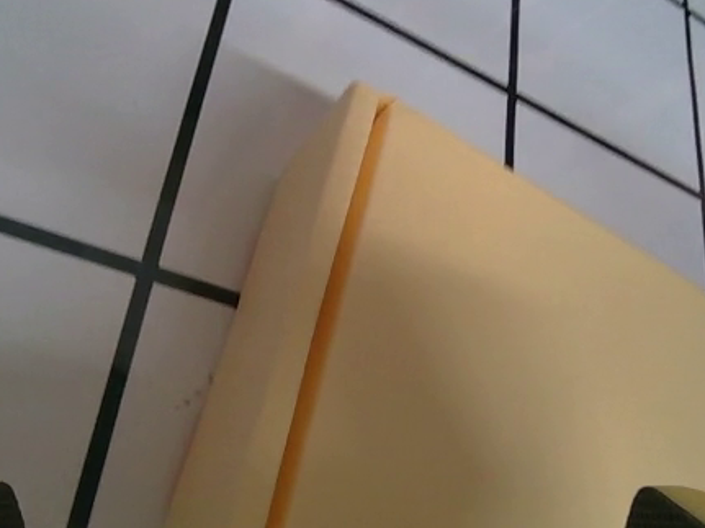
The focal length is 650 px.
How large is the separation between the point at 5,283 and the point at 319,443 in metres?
0.07

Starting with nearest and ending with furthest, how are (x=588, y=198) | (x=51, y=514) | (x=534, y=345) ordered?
1. (x=51, y=514)
2. (x=534, y=345)
3. (x=588, y=198)

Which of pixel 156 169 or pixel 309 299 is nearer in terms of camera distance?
pixel 309 299

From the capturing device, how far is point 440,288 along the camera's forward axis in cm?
12.9

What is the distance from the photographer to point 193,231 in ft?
0.48

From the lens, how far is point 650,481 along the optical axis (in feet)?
0.48

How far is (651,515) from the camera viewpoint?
89 mm

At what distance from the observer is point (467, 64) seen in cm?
21.5

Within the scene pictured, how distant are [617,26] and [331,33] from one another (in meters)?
0.14

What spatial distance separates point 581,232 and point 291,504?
0.309ft

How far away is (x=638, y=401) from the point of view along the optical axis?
0.496ft

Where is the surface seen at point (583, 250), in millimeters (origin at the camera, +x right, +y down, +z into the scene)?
(54, -3, 154)

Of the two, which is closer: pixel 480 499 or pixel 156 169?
pixel 480 499

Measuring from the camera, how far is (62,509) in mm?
117

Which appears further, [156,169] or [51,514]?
[156,169]

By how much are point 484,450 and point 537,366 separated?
23mm

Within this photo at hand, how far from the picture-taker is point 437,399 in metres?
0.12

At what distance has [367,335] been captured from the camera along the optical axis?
0.12 metres

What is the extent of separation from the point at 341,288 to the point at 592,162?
15.0 centimetres

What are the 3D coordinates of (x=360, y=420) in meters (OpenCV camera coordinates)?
(0.001, 0.028, 0.113)

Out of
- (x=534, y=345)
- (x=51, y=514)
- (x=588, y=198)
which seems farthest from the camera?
(x=588, y=198)

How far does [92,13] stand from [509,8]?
0.15 metres

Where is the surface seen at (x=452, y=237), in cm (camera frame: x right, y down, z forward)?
(2.0, -0.5, 13.4)
